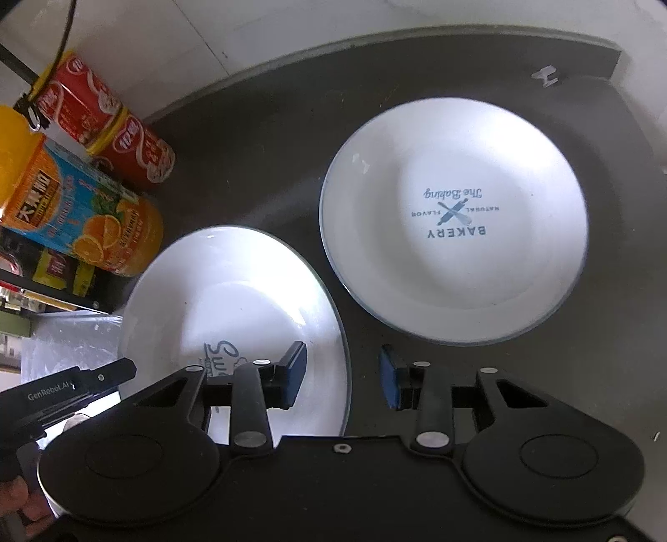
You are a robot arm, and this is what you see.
Estimate the camera's range to the point at column 159, row 185.
29.9 cm.
Between the point at column 347, row 119 and the point at column 136, row 289, what's closest to the camera?
The point at column 136, row 289.
How do the point at column 178, row 269 and the point at column 261, row 94 compare, which is closer to the camera?
The point at column 178, row 269.
How far is the point at column 195, row 263 from where the picture was taken?
22.2 cm.
I'd like the distance from the camera to the point at column 410, row 314.
17.3 cm.
